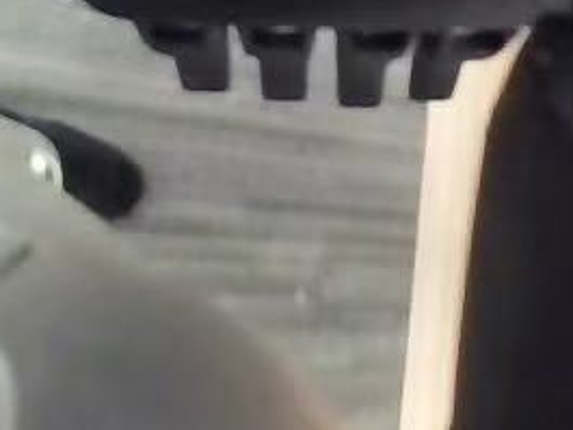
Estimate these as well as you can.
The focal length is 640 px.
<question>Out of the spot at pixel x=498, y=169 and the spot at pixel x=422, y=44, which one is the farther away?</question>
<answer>the spot at pixel x=422, y=44</answer>
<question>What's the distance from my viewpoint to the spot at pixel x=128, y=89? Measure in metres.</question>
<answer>about 0.585 meters</answer>
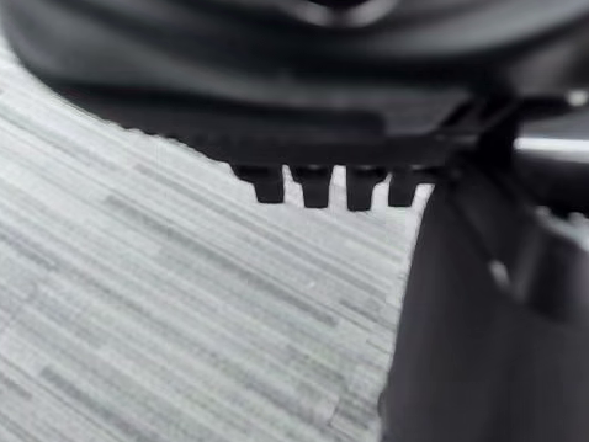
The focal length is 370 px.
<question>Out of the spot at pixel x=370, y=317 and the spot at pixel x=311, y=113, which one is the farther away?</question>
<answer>the spot at pixel x=370, y=317</answer>
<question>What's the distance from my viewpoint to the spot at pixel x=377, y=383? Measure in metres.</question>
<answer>about 0.502 meters</answer>
